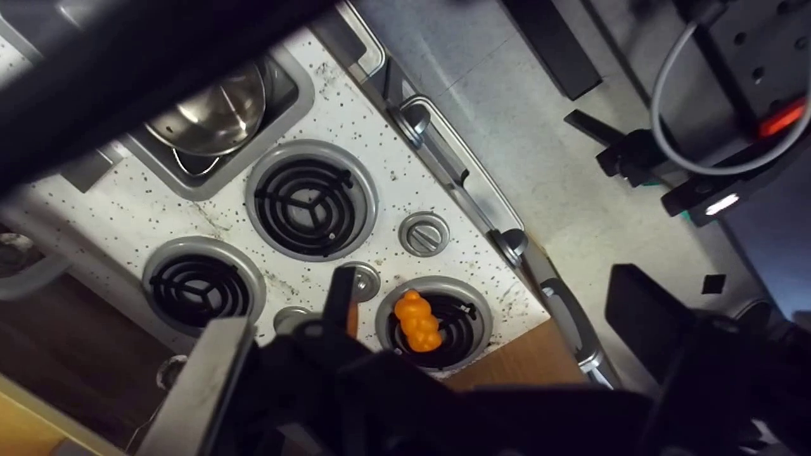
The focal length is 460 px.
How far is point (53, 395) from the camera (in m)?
0.454
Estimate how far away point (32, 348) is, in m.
0.456
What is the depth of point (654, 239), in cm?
116.2
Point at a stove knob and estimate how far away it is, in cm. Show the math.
Location: (423, 228)
Edge pixels: (400, 234), (448, 234)
Span in pixels = 448 - 400 = 48 px
Actual span: about 5.2 cm
Distance from the camera = focal length * actual span / span in pixels = 460 * 5.2 / 48 = 49.8 cm
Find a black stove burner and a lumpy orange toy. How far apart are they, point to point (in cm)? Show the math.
Black stove burner: pixel (305, 208), depth: about 48.0 cm
Lumpy orange toy: pixel (412, 308), depth: about 49.9 cm
Gap across the image: about 15.4 cm
Depth gap = 49.9 - 48.0 = 1.9 cm
Total distance = sqrt(gap across the image^2 + depth gap^2) = sqrt(15.4^2 + 1.9^2) = 15.5 cm
